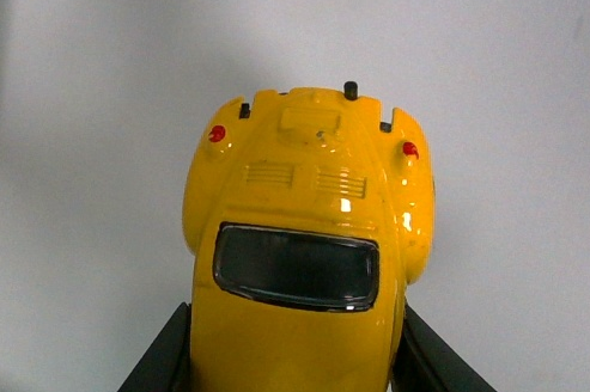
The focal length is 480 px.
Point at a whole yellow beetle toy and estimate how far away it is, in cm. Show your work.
Position in the image: (309, 196)
Opposite edges: (193, 283), (408, 283)
Apparent span = 408 - 193 = 215 px
Real span ≈ 3.6 cm
Distance = focal length × real span / apparent span = 480 × 3.6 / 215 = 8.0 cm
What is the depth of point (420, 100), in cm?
16.6
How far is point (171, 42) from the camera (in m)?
0.193
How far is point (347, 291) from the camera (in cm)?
7.5
